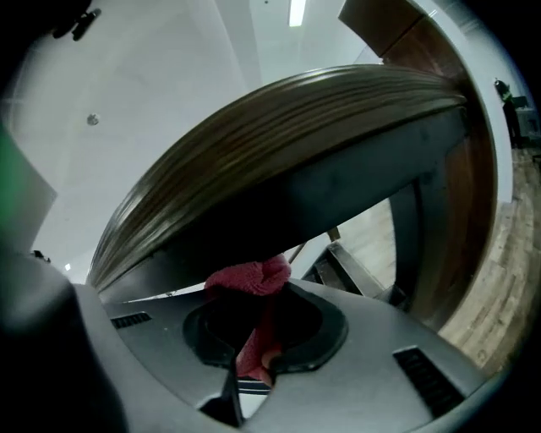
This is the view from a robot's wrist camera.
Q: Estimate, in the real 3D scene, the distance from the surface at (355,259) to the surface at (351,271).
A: 0.2 m.
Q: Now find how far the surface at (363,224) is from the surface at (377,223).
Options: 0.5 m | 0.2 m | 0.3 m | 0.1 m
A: 0.2 m
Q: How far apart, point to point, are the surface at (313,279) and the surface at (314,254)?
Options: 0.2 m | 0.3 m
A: 0.3 m
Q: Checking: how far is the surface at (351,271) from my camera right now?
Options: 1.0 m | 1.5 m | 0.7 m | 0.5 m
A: 1.0 m
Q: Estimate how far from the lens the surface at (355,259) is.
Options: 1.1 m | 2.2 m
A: 1.1 m
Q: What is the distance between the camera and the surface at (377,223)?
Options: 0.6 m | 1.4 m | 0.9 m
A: 1.4 m
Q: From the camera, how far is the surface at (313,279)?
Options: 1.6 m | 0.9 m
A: 1.6 m
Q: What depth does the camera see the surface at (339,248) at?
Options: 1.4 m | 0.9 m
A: 1.4 m
